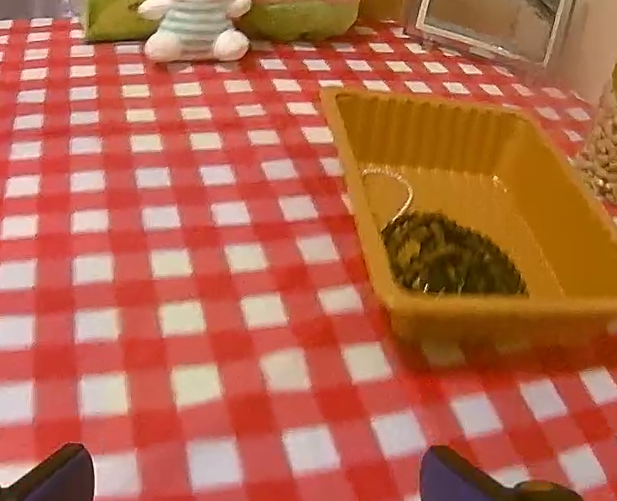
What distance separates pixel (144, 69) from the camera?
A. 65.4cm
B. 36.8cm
A

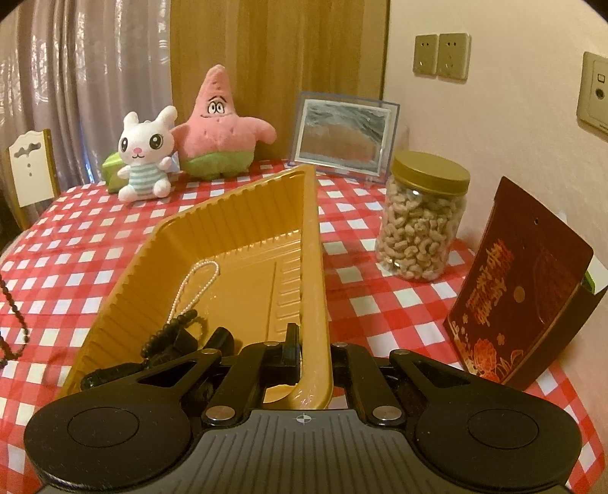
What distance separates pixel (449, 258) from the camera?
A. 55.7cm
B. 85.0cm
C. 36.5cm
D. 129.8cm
C

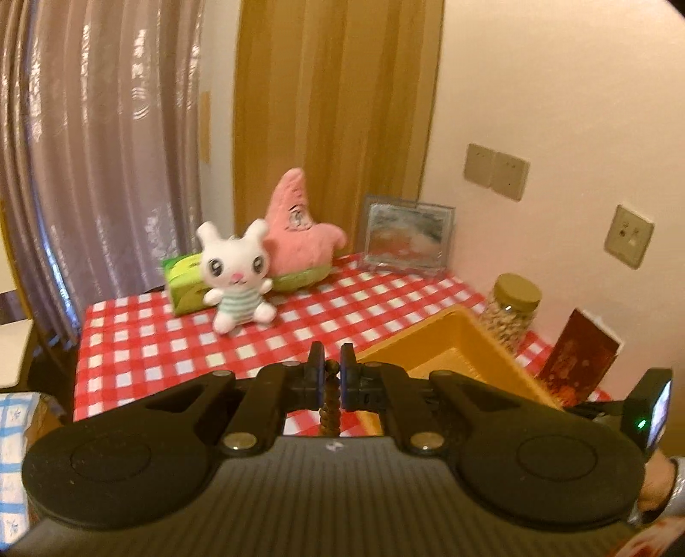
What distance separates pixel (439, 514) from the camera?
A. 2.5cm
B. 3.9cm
B

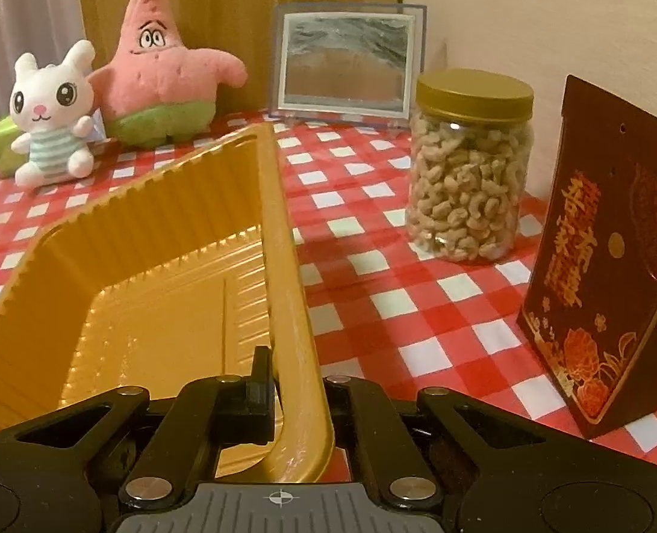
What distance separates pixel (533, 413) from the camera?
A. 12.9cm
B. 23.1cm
B

